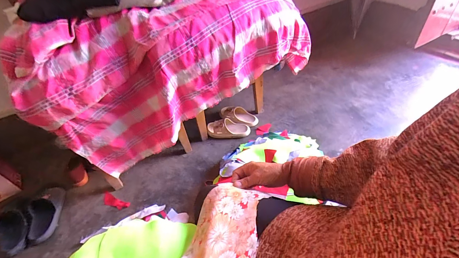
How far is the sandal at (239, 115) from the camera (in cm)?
123.7
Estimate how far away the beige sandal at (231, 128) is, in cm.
117.3
